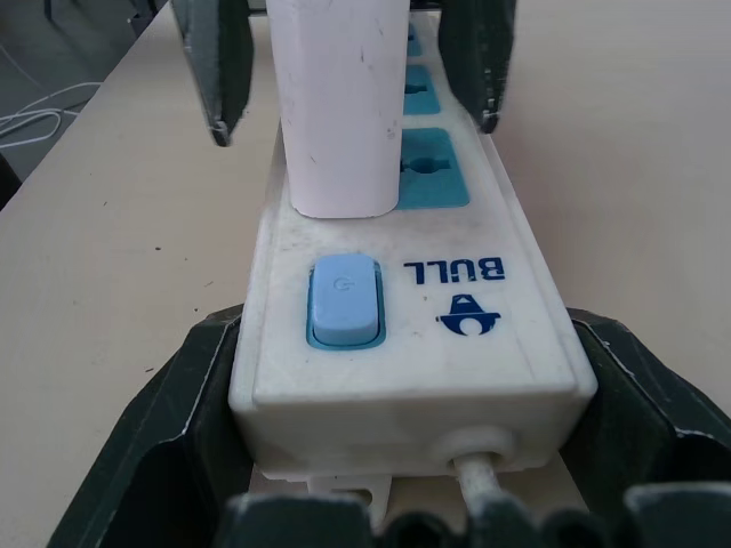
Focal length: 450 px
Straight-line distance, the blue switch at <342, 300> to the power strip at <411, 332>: 12 millimetres.
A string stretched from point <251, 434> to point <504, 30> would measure 93 millimetres.
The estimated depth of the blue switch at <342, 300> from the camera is 73 millimetres.
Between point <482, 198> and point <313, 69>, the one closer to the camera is point <313, 69>.
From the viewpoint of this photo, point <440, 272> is 80 millimetres away.
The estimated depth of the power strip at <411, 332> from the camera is 72 millimetres.
